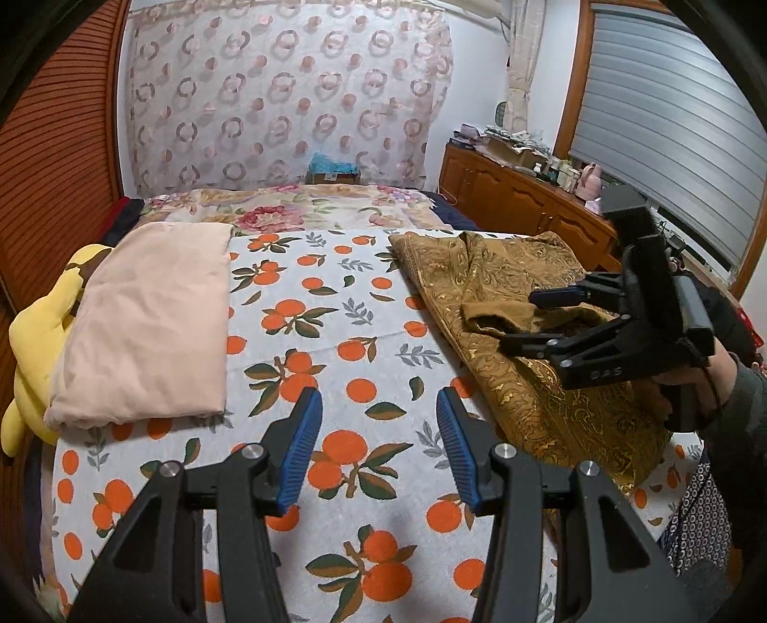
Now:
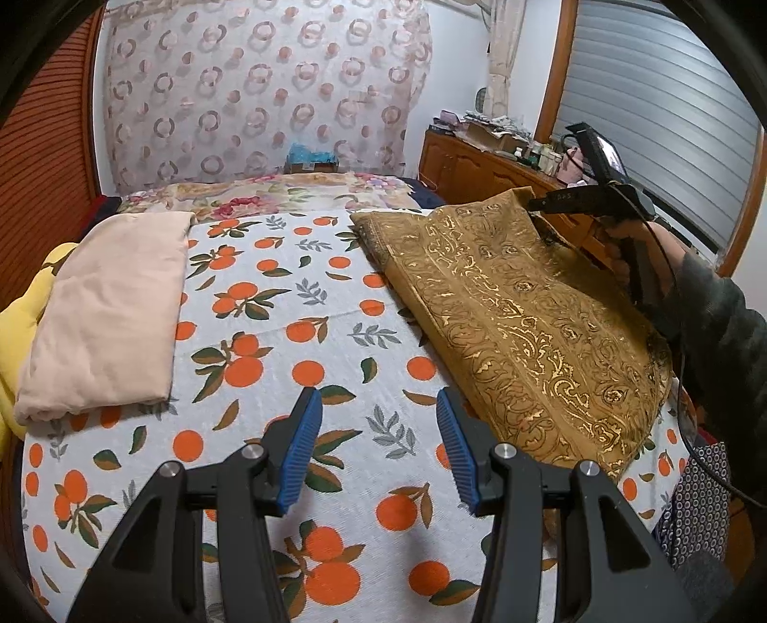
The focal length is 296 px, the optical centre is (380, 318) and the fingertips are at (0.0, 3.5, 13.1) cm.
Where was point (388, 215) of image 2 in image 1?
[423, 238]
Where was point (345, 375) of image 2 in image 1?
[395, 393]
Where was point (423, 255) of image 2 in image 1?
[451, 286]
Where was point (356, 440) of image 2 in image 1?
[408, 452]
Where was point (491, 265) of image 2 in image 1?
[518, 297]
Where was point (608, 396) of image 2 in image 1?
[622, 425]
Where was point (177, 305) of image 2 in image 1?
[225, 320]
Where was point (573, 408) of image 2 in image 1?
[590, 434]
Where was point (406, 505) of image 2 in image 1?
[452, 510]
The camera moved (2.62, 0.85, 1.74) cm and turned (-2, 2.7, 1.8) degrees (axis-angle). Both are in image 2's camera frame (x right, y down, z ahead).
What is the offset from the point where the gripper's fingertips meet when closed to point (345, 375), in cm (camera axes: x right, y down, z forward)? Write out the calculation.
Same point in image 1: (395, 393)
Lens distortion: small
With the camera's turn undone = (395, 393) rotated by (2, -2.7, -1.8) degrees = (383, 382)
Disparity in x = 383 - 345 = 38 px
Pixels from centre = 383 - 380 = 3 px
Depth = (focal length · move right - pixels from centre · move ahead) / disparity = (296 · 2.62 - 3 · 1.74) / 38 = (775.52 - 5.22) / 38 = 770.3 / 38 = 20.3 cm
Right of the camera = (x - centre x) · depth / focal length = (345 - 380) · 20.3 / 296 = -2.4 cm
Down from the camera = (y - centre y) · depth / focal length = (375 - 318) · 20.3 / 296 = 3.9 cm
From the fingertips = (right, down, depth) - fingertips = (-2.4, 3.9, 20.3) - (0.0, 3.5, 13.1) = (-2.4, 0.4, 7.2) cm
Would closing now pinch that exact spot? no
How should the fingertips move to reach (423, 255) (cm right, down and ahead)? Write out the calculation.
Same point in image 1: (451, 286)
Lens distortion: too large to triangulate
Depth by eye ≈ 29.0 cm
Right of the camera ≈ 4.3 cm
Down from the camera ≈ -6.4 cm
From the fingertips = (right, down, depth) - fingertips = (4.3, -6.4, 29.0) - (0.0, 3.5, 13.1) = (4.3, -9.9, 15.9) cm
Would closing now pinch that exact spot? no
